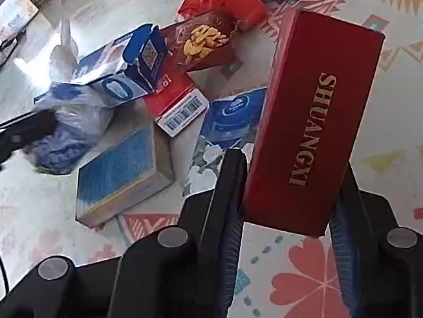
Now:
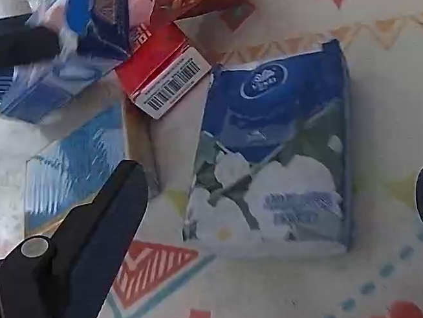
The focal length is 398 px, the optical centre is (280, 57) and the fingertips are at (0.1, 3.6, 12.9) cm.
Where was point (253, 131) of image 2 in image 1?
[226, 132]
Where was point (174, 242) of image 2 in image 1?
[177, 211]
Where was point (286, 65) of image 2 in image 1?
[250, 95]
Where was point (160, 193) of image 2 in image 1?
[173, 182]
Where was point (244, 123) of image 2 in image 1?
[222, 128]
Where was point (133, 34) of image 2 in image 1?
[160, 80]
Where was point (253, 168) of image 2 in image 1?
[224, 152]
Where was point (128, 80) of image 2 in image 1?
[154, 109]
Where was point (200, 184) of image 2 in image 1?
[194, 164]
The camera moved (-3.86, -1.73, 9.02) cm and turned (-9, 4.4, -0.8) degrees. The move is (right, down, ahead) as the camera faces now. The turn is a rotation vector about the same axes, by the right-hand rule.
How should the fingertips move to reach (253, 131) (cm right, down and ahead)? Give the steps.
Same point in image 1: (226, 132)
Lens distortion: small
Corrected for the turn = (226, 132) rotated by (9, -4.4, 0.8) degrees = (195, 68)
Shift in y = 68 - 131 = -63 px
Pixels from centre = 68 - 57 = 11 px
Depth = (focal length * move down - pixels from centre * move ahead) / shift = (398 * (-1.73) - 11 * 9.02) / (-63) = (-688.54 - 99.22) / (-63) = -787.76 / (-63) = 12.5 cm
Right of the camera = (x - centre x) * depth / focal length = (253 - 280) * 12.5 / 398 = -0.8 cm
Down from the camera = (y - centre y) * depth / focal length = (131 - 57) * 12.5 / 398 = 2.3 cm
From the fingertips = (right, down, depth) - fingertips = (-0.8, 2.3, 12.5) - (0.1, 3.6, 12.9) = (-0.9, -1.3, -0.4) cm
Between the fingers? maybe
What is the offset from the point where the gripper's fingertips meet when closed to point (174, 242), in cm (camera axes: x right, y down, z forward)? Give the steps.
Same point in image 1: (177, 211)
Lens distortion: significant, but it mostly cancels in the depth
Corrected for the turn = (177, 211) rotated by (9, -4.4, 0.8) degrees = (148, 144)
Shift in y = 144 - 242 = -98 px
Pixels from centre = 144 - 57 = 87 px
Depth = (focal length * move down - pixels from centre * move ahead) / shift = (398 * (-1.73) - 87 * 9.02) / (-98) = (-688.54 - 784.74) / (-98) = -1473.28 / (-98) = 15.0 cm
Right of the camera ~ -4.4 cm
Down from the camera ~ 7.7 cm
From the fingertips = (right, down, depth) - fingertips = (-4.4, 7.7, 15.0) - (0.1, 3.6, 12.9) = (-4.5, 4.1, 2.1) cm
Between the fingers? no
